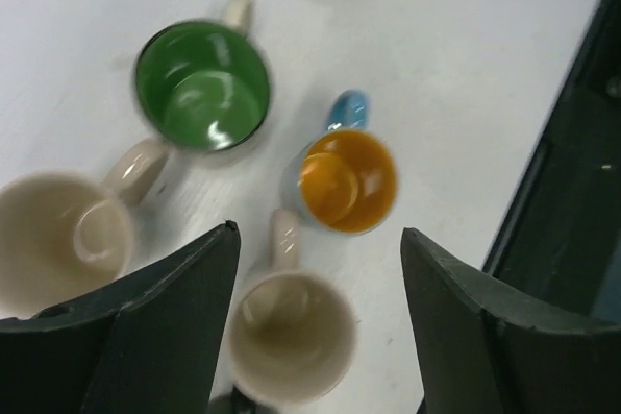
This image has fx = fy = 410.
The orange mug at pixel [341, 180] sits 11.0 inches from the gripper's fingertips.
Lining my fingers up with the white mug at pixel [66, 224] takes a sideways move of 8.5 inches to the left.
The distance between the lens and the white mug at pixel [66, 224] is 13.2 inches.
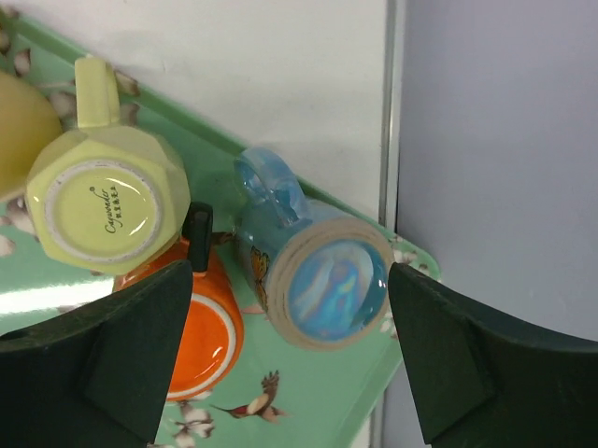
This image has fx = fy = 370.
The mug at pixel [316, 263] sits 2.2 inches from the gripper's fingertips.
Lining my fingers up with the orange cup at pixel [210, 345] takes a sideways move of 2.0 inches to the left.
The distance between the lens and the green flowered tray at pixel [324, 394] is 14.7 inches.
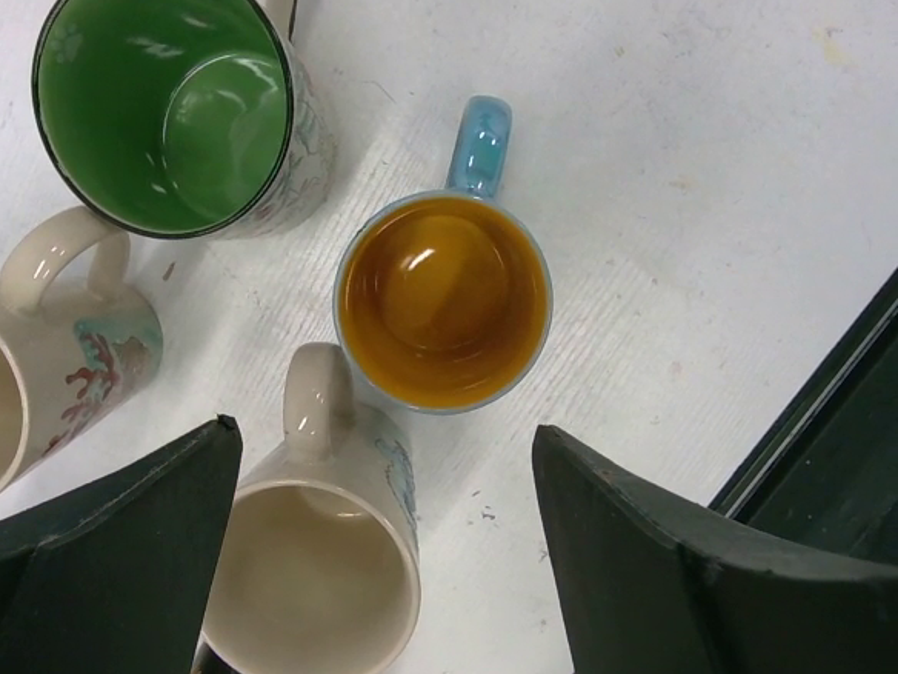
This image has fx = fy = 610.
The mug at pixel [25, 360] sits 6.3 inches from the gripper's fingertips.
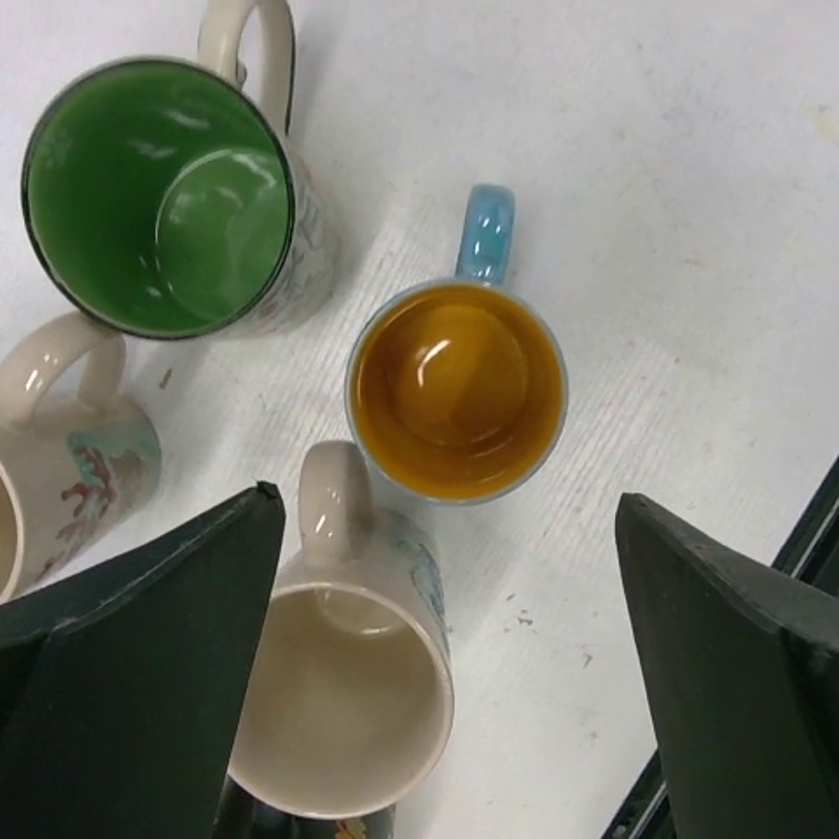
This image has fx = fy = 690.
The white mug at pixel [27, 472] sits 7.2 inches from the gripper's fingertips.
